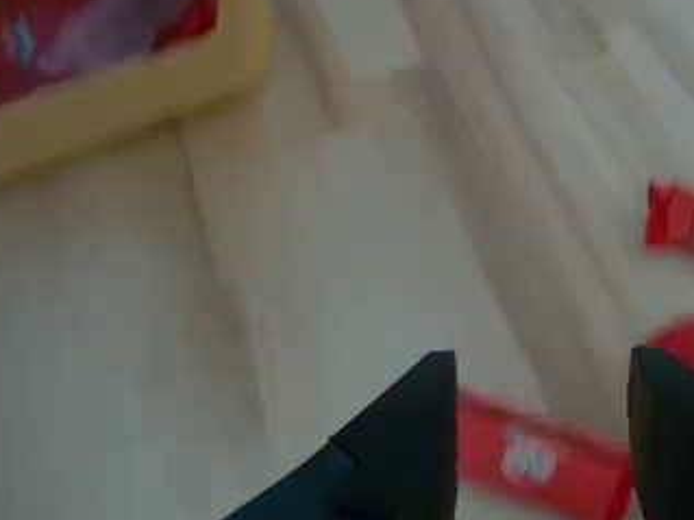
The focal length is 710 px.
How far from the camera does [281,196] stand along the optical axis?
35.3 centimetres

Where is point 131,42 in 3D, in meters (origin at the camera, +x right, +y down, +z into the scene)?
(-0.106, -0.109, 0.376)

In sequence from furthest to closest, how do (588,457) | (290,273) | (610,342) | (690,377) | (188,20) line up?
1. (188,20)
2. (290,273)
3. (610,342)
4. (588,457)
5. (690,377)

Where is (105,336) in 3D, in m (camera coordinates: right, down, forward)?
(-0.103, 0.033, 0.330)

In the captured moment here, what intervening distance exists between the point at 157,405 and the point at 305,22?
0.23 meters

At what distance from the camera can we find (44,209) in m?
0.37

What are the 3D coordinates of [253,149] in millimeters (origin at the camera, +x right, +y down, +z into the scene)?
(-46, -56, 370)

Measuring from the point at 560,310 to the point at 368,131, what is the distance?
0.444ft

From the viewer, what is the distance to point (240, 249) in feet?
1.12

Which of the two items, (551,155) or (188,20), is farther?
(188,20)

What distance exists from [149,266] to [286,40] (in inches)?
5.89

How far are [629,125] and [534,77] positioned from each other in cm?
5.8

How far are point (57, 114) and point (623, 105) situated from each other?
0.897 ft

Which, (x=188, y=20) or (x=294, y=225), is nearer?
(x=294, y=225)

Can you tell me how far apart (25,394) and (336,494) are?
29.1cm

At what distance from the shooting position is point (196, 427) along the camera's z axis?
0.994ft

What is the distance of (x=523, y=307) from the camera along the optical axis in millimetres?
306

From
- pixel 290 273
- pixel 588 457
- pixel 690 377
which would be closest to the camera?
pixel 690 377

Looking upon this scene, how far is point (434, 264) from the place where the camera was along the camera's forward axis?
0.32 metres

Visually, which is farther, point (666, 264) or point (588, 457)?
point (666, 264)

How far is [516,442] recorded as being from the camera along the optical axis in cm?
26.8

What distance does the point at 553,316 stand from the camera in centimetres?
30.2

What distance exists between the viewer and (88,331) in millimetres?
332
